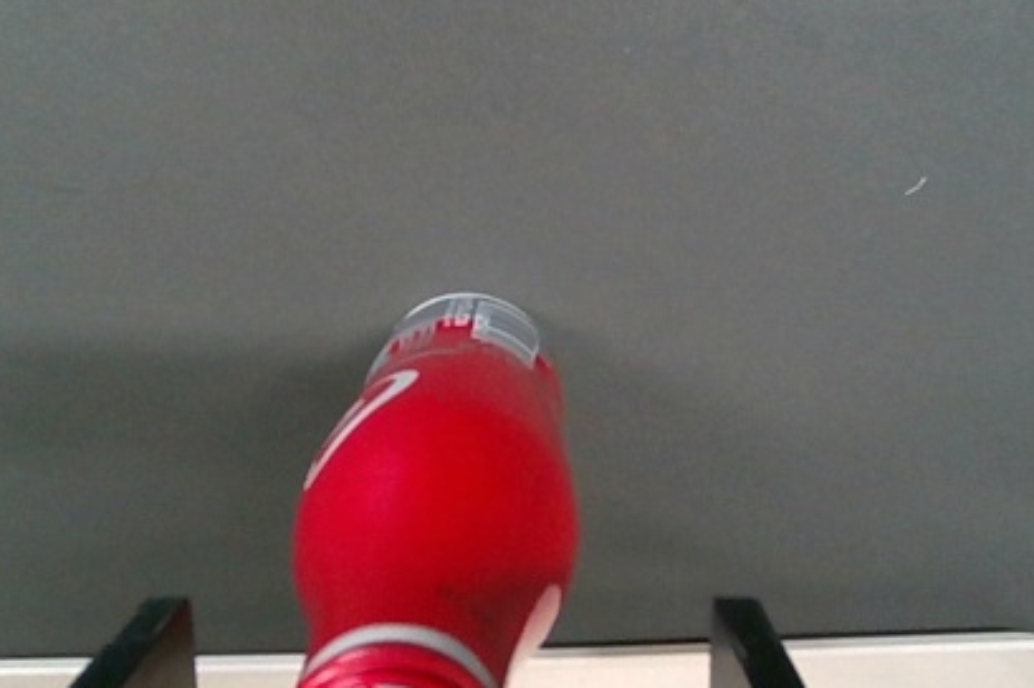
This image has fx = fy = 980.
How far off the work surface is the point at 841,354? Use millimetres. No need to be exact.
Its height is 0 millimeters.

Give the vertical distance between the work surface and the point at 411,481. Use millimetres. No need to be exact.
It's 134 millimeters up.

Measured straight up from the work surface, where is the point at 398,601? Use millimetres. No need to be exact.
It's 159 millimeters up.

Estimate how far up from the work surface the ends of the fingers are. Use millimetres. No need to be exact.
The drop is 128 millimeters.

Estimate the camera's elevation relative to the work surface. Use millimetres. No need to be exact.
It's 272 millimeters up.

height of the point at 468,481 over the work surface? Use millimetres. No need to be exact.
Its height is 134 millimeters.

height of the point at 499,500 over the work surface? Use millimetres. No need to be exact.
Its height is 135 millimeters.

